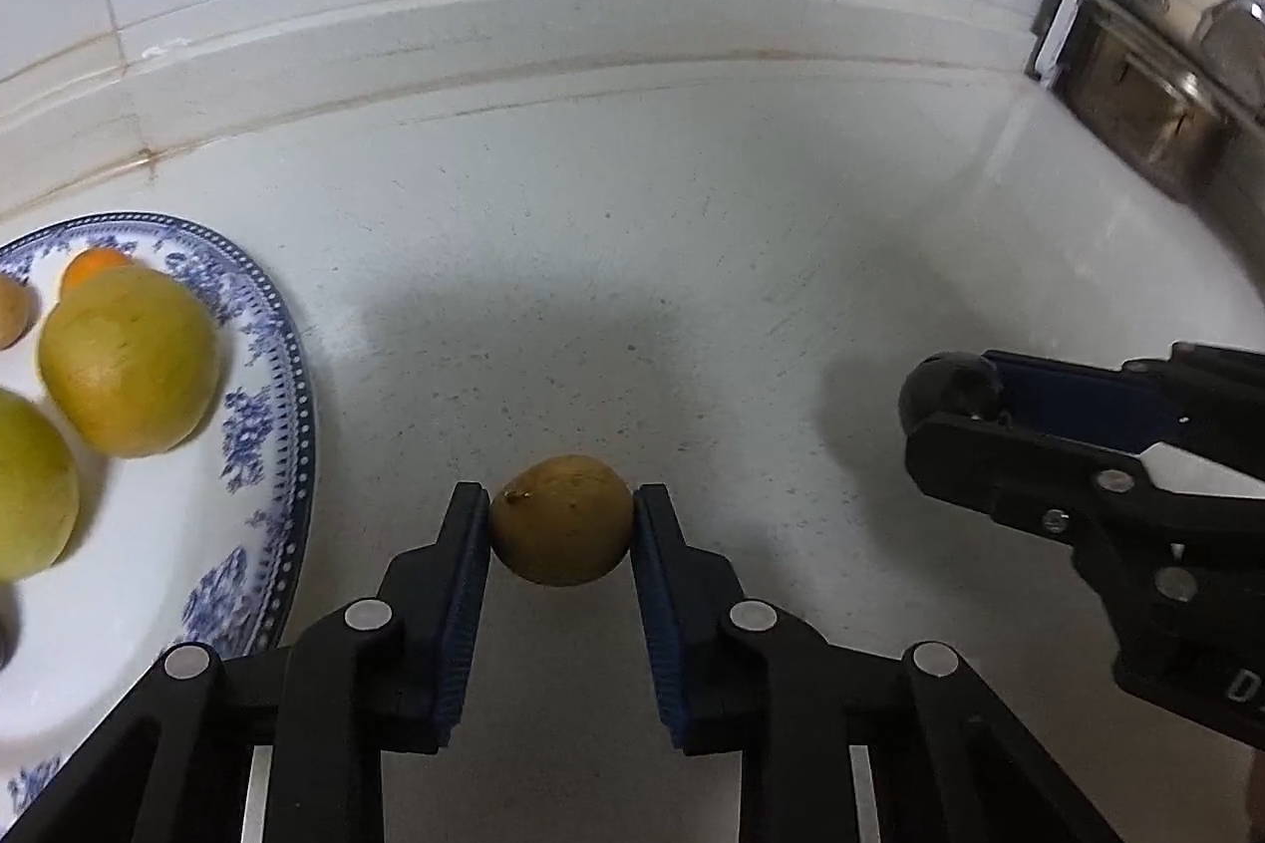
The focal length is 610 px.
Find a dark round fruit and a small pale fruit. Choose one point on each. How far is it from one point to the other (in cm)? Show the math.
Dark round fruit: at (951, 382), depth ≈ 11.3 cm
Small pale fruit: at (563, 521), depth ≈ 10.5 cm
Offset across the image ≈ 8.8 cm
Depth offset = 11.3 - 10.5 = 0.8 cm
Total distance = sqrt(offset across the image^2 + depth offset^2) = sqrt(8.8^2 + 0.8^2) = 8.8 cm
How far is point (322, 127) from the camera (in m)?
0.242
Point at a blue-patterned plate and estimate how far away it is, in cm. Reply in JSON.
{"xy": [186, 543], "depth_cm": 11.8}
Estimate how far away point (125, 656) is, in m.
0.099
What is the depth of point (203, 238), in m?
0.173
